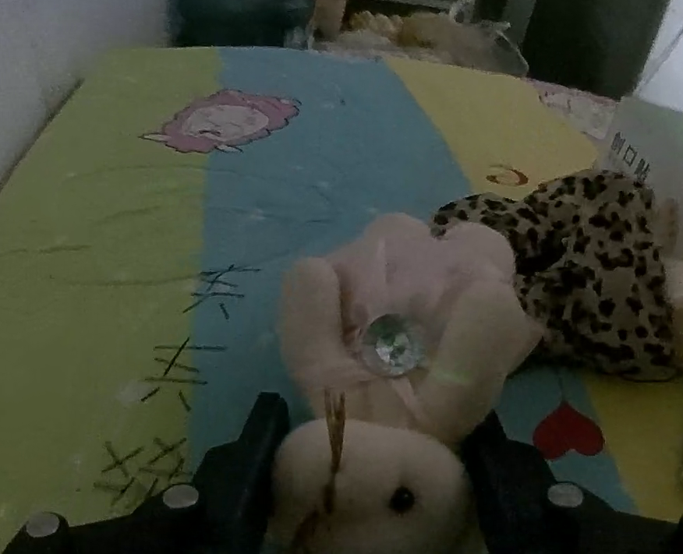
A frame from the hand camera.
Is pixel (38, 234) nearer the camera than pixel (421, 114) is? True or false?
true
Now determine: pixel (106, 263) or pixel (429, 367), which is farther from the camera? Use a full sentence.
Depth comparison of pixel (106, 263) and pixel (429, 367): the farther is pixel (106, 263).
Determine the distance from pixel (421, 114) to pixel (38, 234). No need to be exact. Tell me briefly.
The straight-line distance between pixel (421, 114) and pixel (38, 234) is 23 cm.
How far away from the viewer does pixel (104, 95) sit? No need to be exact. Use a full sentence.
From where the picture was taken, pixel (104, 95) is about 27 cm away.
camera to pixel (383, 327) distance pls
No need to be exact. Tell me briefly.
Pixel (383, 327) sits 10 cm from the camera.
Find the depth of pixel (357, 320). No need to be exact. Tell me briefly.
Judging by eye, pixel (357, 320) is 11 cm from the camera.
